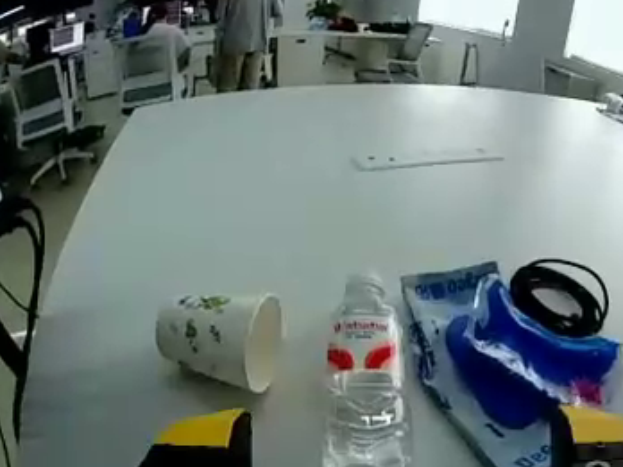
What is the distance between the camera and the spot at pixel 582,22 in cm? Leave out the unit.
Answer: 203.5
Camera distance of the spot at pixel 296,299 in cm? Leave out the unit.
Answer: 34.4
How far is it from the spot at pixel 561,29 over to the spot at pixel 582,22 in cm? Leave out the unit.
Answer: 20.5
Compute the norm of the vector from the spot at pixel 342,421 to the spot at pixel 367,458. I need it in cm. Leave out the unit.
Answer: 3.0
